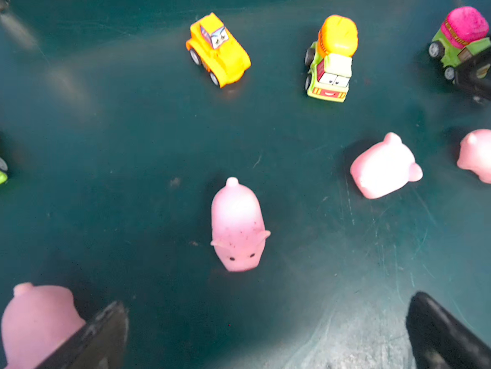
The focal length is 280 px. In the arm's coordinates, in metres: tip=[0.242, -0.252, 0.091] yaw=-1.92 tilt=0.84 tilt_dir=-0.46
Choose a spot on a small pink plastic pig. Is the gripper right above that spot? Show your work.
Small pink plastic pig: at (241, 234)
Where the gripper would land: (245, 290)
Offset right in the picture ≈ -0.005 m
Offset up in the picture ≈ 0.027 m
Picture right, in the arm's axes = (cos(yaw), sin(yaw)) = (cos(-1.92), sin(-1.92)) = (-0.342, -0.940)
Picture up, in the arm's axes = (-sin(yaw), cos(yaw)) = (0.940, -0.342)
Move = offset right * picture right + offset up * picture up = -0.005 * (-0.342, -0.940) + 0.027 * (0.940, -0.342) = (0.027, -0.005) m
Goal = tip + move = (0.242, -0.252) + (0.027, -0.005) = (0.269, -0.257) m
Length of the move = sqrt(0.027^2 + (-0.005)^2) = 0.027 m
Lined up (within 0.02 m)? 0.027 >= 0.02, so no
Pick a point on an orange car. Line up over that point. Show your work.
Orange car: at (216, 50)
Where the gripper would land: (245, 290)
Offset right in the picture ≈ -0.025 m
Offset up in the picture ≈ 0.140 m
Picture right, in the arm's axes = (cos(yaw), sin(yaw)) = (cos(-1.92), sin(-1.92)) = (-0.342, -0.940)
Picture up, in the arm's axes = (-sin(yaw), cos(yaw)) = (0.940, -0.342)
Move = offset right * picture right + offset up * picture up = -0.025 * (-0.342, -0.940) + 0.140 * (0.940, -0.342) = (0.140, -0.024) m
Goal = tip + move = (0.242, -0.252) + (0.140, -0.024) = (0.382, -0.276) m
Length of the move = sqrt(0.140^2 + (-0.024)^2) = 0.142 m
Lined up to begin with (within 0.02 m)? 0.142 >= 0.02, so no
